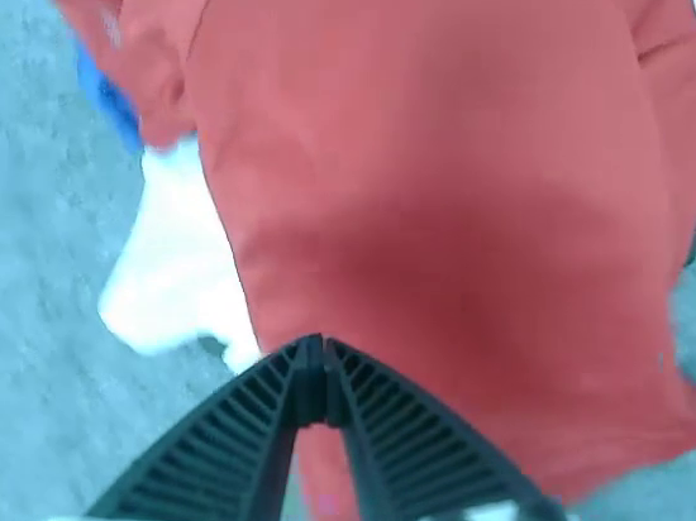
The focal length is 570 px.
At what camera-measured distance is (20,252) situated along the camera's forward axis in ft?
0.941

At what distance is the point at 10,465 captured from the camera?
0.268m

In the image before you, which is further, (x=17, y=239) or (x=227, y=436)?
(x=17, y=239)

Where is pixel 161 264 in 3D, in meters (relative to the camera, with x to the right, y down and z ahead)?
(-0.082, 0.002, 0.252)

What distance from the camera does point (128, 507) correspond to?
80mm

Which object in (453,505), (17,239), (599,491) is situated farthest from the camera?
(17,239)

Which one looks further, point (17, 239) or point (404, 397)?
point (17, 239)

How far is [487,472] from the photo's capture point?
0.086 m

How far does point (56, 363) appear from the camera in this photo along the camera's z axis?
0.275 meters

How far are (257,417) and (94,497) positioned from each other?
204 mm

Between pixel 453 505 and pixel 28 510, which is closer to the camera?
pixel 453 505

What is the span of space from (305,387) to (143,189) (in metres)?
0.204

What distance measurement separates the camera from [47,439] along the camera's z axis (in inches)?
10.57

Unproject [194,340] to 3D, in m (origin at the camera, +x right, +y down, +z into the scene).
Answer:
(-0.073, 0.038, 0.272)

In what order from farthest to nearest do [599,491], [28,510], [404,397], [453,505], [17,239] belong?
[17,239]
[28,510]
[599,491]
[404,397]
[453,505]

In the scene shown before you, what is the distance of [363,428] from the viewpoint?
0.319 ft

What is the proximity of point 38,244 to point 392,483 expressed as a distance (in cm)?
26.1

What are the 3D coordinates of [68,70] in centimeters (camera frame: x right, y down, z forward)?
(-14.8, -10.1, 30.5)

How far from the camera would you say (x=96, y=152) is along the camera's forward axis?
29.4cm

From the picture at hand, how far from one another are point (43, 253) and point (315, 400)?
0.221 meters

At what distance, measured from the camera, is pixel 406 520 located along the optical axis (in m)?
0.078

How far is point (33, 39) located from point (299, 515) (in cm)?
28.0
